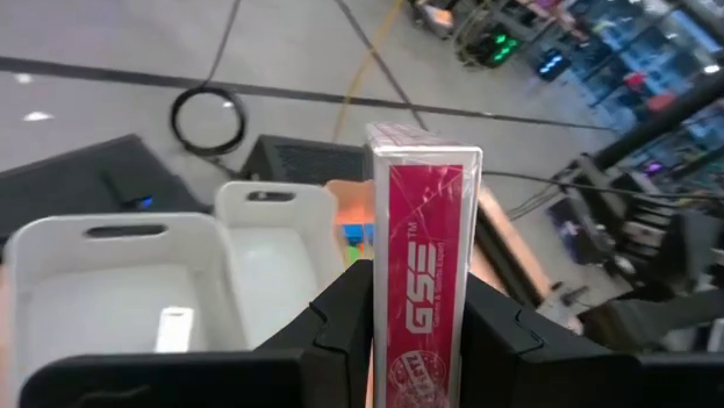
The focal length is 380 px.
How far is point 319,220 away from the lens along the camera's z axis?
446 mm

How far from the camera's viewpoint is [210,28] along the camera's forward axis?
6.669 ft

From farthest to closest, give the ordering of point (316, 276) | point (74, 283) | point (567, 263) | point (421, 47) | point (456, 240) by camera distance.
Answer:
point (421, 47)
point (567, 263)
point (316, 276)
point (74, 283)
point (456, 240)

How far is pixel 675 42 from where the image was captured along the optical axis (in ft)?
13.109

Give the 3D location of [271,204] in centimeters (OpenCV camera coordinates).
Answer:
(-10.0, 0.0, 42.0)

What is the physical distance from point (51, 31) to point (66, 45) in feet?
0.259

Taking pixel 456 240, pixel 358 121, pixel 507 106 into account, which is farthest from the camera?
pixel 507 106

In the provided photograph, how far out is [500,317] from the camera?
0.068 m

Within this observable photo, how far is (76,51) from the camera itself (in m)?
1.478

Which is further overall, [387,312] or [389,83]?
[389,83]

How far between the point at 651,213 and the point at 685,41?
16.906 feet

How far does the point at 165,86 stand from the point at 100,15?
0.433 meters

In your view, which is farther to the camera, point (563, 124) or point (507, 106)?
point (563, 124)

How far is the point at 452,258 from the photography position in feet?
0.228

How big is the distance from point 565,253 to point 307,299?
2984 millimetres

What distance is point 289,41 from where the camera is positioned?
2399mm

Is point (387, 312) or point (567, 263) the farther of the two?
point (567, 263)

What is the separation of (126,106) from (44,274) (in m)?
1.424

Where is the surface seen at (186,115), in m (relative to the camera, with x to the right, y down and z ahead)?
(-0.733, -0.369, 1.577)

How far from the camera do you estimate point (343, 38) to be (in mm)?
2845

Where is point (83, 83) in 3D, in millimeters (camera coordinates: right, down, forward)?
(-1053, -457, 1423)

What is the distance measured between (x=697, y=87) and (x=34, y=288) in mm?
1237

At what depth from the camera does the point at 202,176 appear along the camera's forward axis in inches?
57.73
